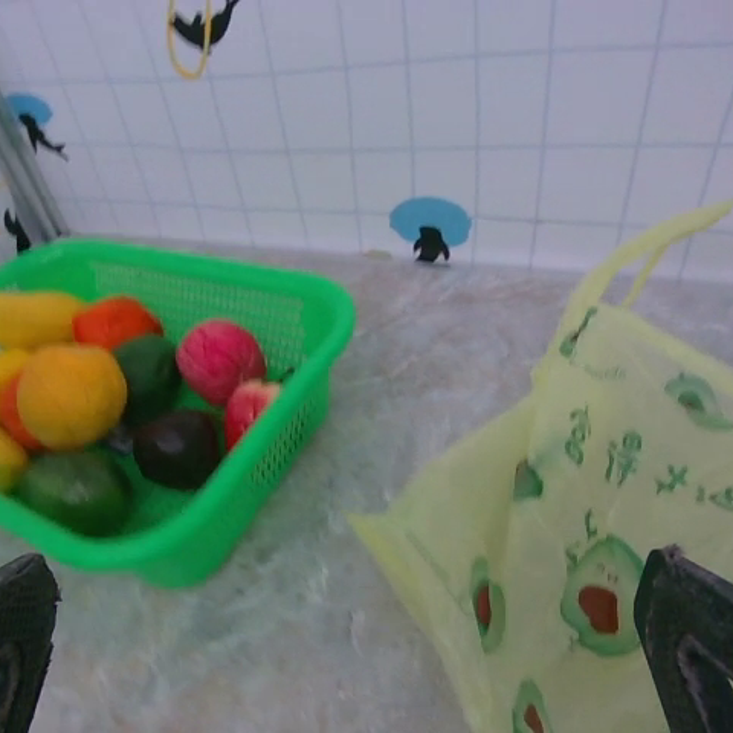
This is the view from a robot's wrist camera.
Query: If this photo were printed and then turned round through a half circle, which side would the pale yellow-green plastic bag at (639, 449) be on, left or right? Answer in JSON.
Result: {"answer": "left"}
Query: Which side edge of the image is the pale yellow-green plastic bag at (639, 449) not close to, right or left? Answer in JSON.
Result: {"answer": "left"}
Query: Would a sideways shift to the camera's right take the gripper away from or toward the red fruit at (217, 355)? Answer in JSON.
Result: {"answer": "away from"}
